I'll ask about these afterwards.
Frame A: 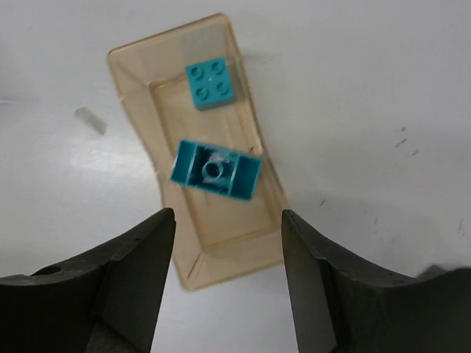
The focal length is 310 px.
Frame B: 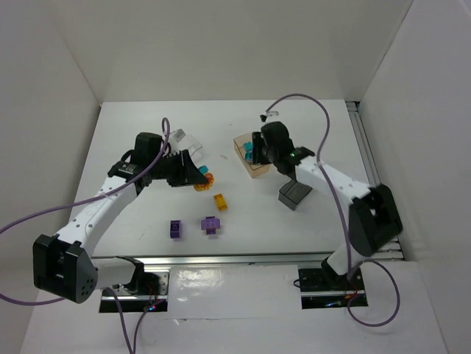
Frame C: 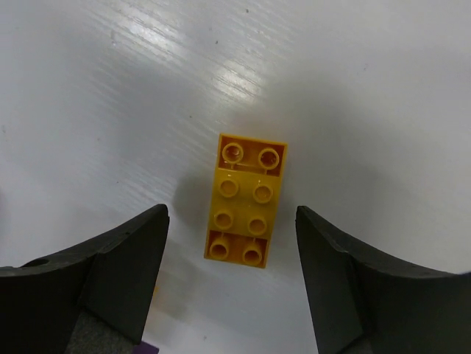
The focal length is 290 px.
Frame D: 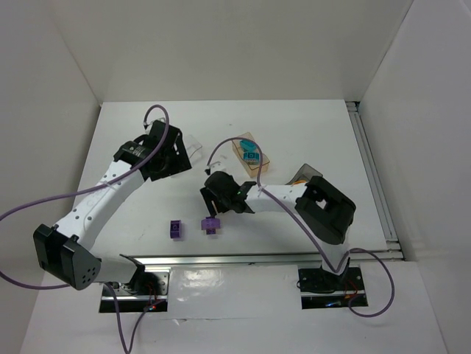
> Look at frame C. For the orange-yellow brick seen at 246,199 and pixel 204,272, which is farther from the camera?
Pixel 204,272.
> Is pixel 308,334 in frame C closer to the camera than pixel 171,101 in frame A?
Yes.
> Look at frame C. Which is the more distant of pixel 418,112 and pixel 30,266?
Pixel 418,112.
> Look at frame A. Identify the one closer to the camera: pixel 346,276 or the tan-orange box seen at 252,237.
Pixel 346,276.
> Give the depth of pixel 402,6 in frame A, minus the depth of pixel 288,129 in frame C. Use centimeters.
9.9 cm.
